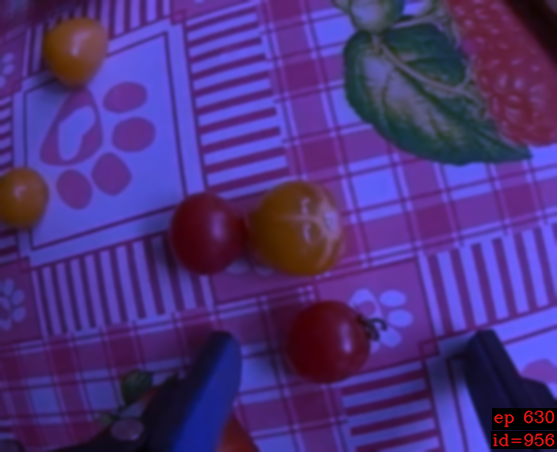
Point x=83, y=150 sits 146 millimetres from the camera.
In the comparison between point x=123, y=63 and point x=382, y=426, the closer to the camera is point x=382, y=426.
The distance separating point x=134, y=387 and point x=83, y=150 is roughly 80 millimetres.
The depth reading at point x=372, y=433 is 120 millimetres.
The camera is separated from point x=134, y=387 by 133 millimetres.
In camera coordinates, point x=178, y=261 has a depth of 124 millimetres.
